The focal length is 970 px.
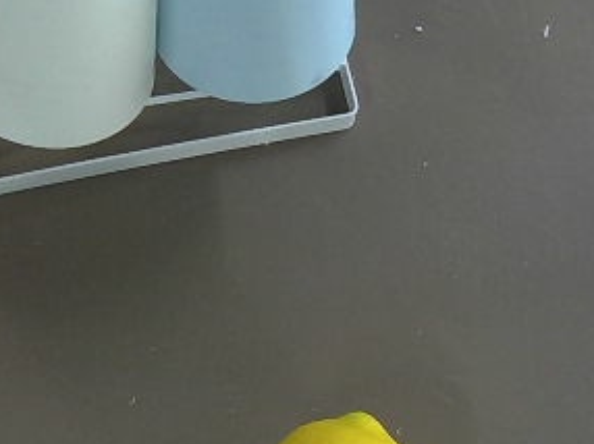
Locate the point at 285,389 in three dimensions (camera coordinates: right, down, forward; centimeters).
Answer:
(-0.5, 7.0, 40.5)

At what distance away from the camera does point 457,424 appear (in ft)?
1.328

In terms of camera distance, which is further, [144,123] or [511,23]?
[511,23]

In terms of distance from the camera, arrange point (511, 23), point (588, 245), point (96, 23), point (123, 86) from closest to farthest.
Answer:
point (96, 23) → point (123, 86) → point (588, 245) → point (511, 23)

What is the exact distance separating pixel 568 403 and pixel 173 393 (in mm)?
168

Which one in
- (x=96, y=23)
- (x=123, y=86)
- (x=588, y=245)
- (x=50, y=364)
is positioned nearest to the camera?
(x=96, y=23)

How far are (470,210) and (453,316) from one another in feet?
0.166

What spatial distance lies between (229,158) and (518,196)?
0.133 m

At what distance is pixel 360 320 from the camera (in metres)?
0.417

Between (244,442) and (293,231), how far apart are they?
95 millimetres

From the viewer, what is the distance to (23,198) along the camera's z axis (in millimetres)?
426

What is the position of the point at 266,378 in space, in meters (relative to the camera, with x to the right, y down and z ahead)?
(-0.013, 0.066, 0.406)

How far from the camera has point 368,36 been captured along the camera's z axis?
46.2cm

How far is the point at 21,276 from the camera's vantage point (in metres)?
0.414

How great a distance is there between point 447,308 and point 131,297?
0.136 m

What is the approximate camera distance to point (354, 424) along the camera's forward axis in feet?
1.180

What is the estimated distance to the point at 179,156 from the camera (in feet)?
1.425

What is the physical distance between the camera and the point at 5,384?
399 millimetres

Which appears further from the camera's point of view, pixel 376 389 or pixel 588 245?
pixel 588 245

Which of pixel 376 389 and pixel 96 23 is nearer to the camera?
pixel 96 23

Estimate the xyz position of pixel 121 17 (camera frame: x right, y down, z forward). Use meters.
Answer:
(-0.055, -0.064, 0.308)

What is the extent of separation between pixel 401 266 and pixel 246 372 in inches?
3.27

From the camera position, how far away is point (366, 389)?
16.02 inches
